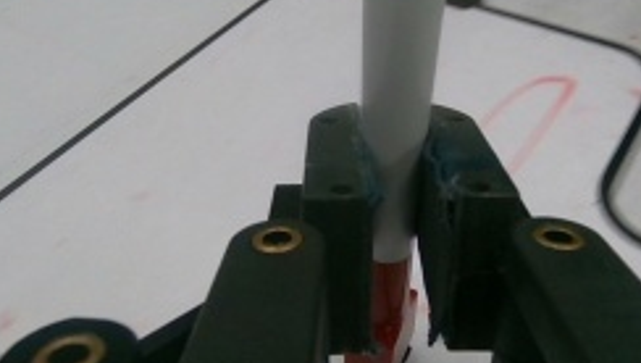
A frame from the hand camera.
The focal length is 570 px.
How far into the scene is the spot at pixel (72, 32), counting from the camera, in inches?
10.2 in.
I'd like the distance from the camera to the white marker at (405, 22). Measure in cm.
8.2 cm.
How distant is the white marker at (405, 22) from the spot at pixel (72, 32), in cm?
21.9 cm.
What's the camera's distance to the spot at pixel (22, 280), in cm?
16.6 cm.
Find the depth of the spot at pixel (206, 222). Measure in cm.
17.2 cm.
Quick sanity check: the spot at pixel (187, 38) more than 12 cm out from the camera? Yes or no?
Yes.
